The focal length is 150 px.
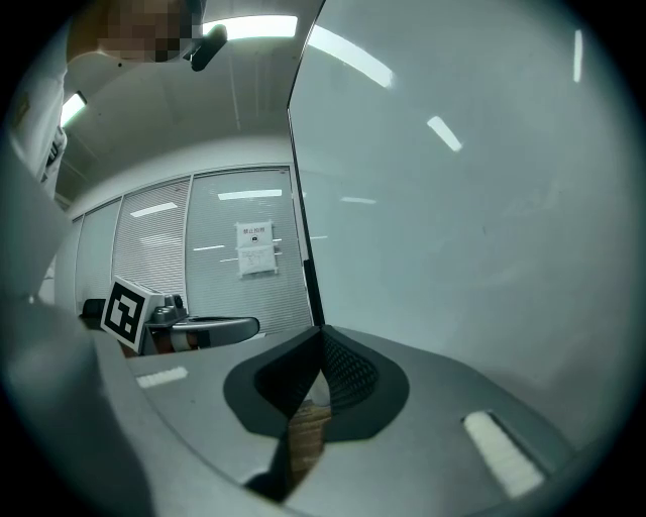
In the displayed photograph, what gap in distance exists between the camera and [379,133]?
108mm

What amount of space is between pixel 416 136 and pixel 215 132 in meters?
2.343

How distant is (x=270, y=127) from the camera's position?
1516 millimetres

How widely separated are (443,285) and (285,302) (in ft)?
4.193

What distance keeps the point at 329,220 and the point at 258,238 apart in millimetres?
1196

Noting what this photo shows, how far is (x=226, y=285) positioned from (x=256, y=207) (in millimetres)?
743

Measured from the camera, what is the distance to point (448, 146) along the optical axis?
6.3cm

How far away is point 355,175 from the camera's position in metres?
0.151

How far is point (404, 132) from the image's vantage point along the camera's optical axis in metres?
0.087

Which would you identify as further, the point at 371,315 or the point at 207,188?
the point at 207,188

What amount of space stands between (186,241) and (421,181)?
164.1 cm

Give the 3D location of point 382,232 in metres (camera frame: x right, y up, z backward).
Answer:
(0.052, 0.021, -0.130)

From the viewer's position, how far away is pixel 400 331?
0.393 ft

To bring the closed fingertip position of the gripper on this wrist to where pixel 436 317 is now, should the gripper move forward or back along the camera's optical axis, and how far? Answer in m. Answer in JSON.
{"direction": "back", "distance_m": 0.019}

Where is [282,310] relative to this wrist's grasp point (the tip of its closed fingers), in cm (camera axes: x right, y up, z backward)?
(-34.4, -40.6, -111.0)

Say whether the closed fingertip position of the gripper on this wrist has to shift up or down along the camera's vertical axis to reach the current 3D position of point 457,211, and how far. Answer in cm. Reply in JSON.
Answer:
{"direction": "up", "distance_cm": 7.8}

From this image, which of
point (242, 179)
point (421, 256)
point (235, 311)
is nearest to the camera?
point (421, 256)

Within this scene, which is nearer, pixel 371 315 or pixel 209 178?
pixel 371 315

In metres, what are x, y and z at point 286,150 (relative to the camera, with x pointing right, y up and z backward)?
(-0.428, 1.188, -1.504)

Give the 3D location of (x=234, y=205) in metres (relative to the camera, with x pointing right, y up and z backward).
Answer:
(-0.831, 0.469, -1.267)

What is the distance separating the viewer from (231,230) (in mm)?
1221

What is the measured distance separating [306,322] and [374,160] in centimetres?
132.1

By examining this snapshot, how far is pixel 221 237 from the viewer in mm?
1187

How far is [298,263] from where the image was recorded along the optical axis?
133.0 cm

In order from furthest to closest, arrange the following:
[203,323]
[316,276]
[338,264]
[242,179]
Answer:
1. [242,179]
2. [316,276]
3. [338,264]
4. [203,323]

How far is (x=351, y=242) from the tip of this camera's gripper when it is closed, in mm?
106
